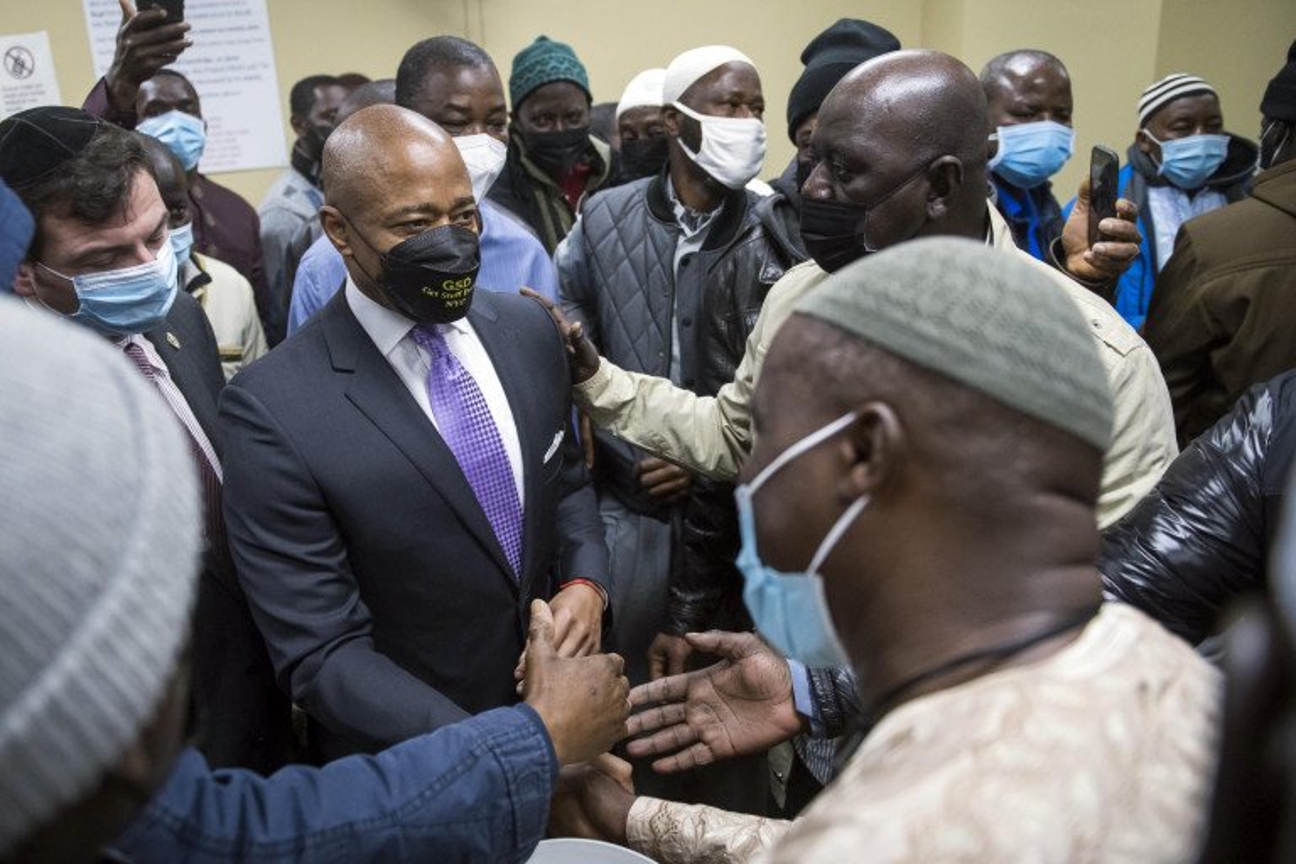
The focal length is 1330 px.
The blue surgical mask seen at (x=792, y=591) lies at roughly 35.6 in from the camera.
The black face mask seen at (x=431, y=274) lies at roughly 50.7 in from the camera.
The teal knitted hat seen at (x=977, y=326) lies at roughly 31.6 in from the camera.
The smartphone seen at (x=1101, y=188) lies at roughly 63.9 in from the camera.
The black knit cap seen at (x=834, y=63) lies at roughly 83.8 in from the camera.
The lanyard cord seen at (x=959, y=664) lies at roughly 31.2 in from the camera.
